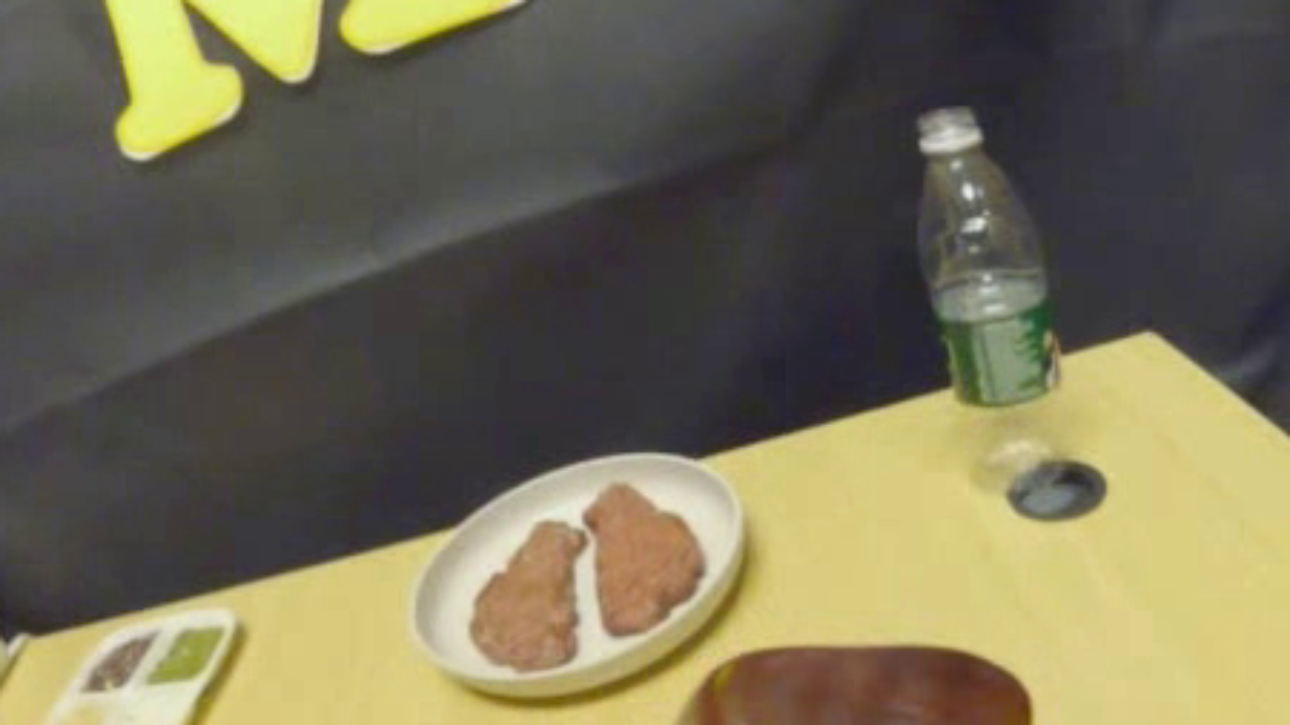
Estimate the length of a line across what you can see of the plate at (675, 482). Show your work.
Actual span ≈ 20.1 cm
Opposite edges: (417, 636), (741, 518)
Span in pixels = √((741 − 417)² + (636 − 518)²) = 345 px
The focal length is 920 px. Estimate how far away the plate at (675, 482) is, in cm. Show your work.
Depth = focal length × actual span ÷ span in pixels = 920 × 20.1 ÷ 345 = 53.6 cm
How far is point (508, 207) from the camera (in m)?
0.637
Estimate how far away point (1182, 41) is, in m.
0.594
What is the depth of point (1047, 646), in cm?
38.0
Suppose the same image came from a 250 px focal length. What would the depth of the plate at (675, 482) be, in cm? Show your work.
Depth = focal length × actual span ÷ span in pixels = 250 × 20.1 ÷ 345 = 14.6 cm
